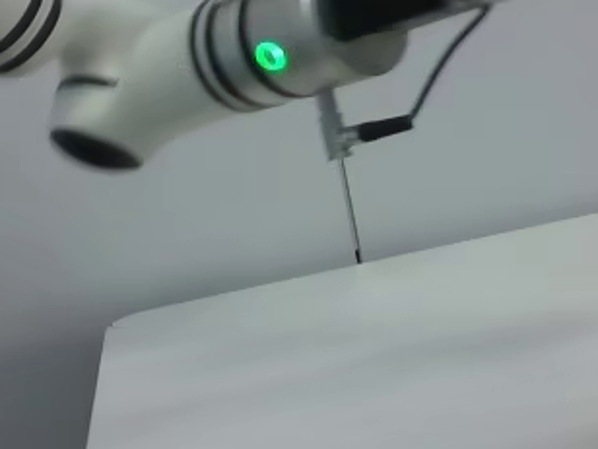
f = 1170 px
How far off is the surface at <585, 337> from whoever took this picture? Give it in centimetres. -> Approximately 65.6cm.
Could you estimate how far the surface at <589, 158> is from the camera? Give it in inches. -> Approximately 34.4in.
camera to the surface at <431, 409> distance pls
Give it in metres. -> Approximately 0.599m.
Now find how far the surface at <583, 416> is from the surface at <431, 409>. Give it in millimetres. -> Approximately 78mm.
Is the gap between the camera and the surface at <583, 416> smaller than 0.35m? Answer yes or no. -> No.
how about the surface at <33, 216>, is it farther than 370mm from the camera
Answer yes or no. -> Yes.
